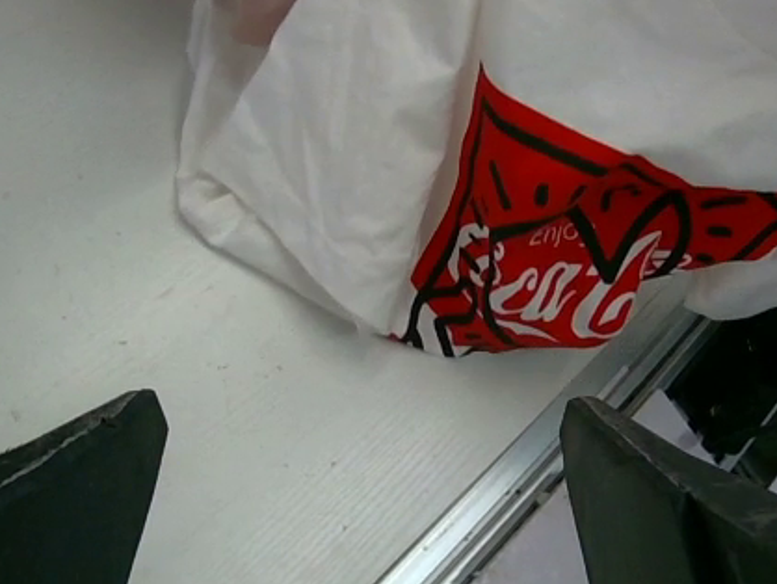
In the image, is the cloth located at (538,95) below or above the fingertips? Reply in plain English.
In the image, the cloth located at (538,95) is above the fingertips.

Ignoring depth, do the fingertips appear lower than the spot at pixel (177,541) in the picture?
No.

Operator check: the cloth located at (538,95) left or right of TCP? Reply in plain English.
Looks like right.

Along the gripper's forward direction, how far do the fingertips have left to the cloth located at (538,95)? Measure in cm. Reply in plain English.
I'd say 22.2 centimetres.

